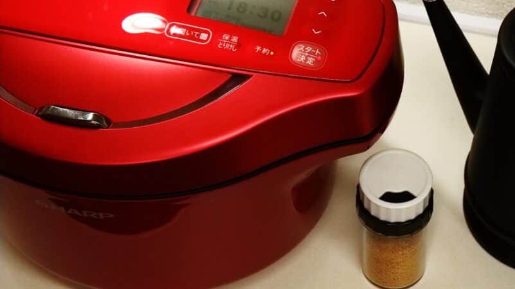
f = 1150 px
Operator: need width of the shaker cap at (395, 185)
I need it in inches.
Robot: 2.1 in
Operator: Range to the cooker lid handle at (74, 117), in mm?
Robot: 780 mm
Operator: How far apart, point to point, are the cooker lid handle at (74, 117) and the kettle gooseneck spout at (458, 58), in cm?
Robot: 29.3 cm
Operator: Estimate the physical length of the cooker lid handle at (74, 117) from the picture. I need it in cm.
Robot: 5.1 cm
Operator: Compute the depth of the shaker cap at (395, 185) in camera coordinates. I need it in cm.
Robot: 84.4 cm
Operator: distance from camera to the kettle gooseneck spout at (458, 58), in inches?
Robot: 34.8 in
